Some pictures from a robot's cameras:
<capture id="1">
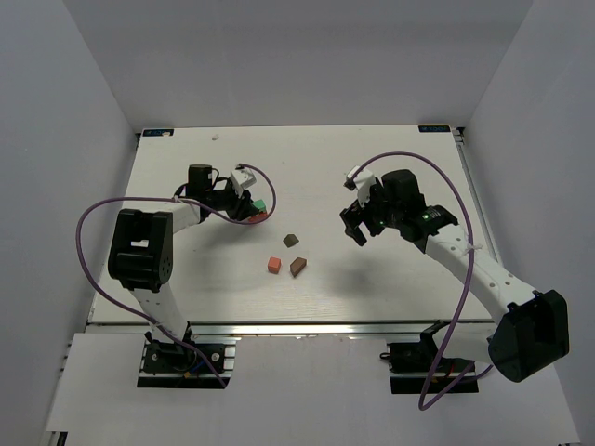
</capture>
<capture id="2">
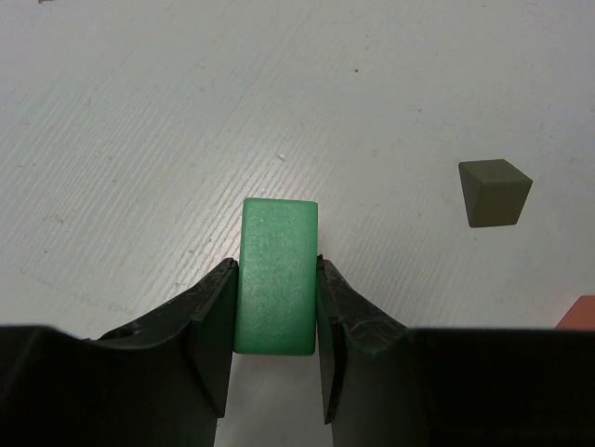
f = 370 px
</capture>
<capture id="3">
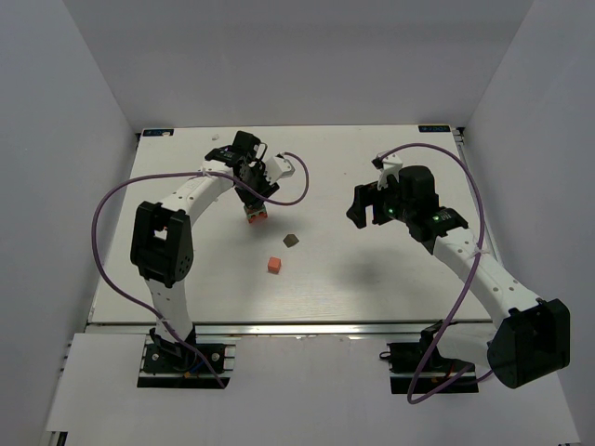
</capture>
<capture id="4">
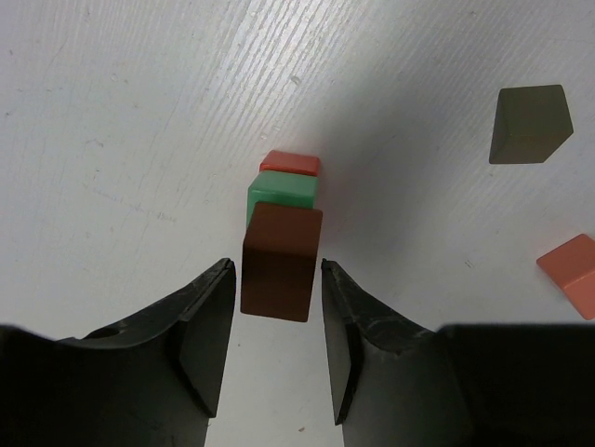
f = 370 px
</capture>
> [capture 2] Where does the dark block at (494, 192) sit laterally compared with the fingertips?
Right by 11.5 cm
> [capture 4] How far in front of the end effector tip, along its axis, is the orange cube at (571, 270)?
2.6 cm
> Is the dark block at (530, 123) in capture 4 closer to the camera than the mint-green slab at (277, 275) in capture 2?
No
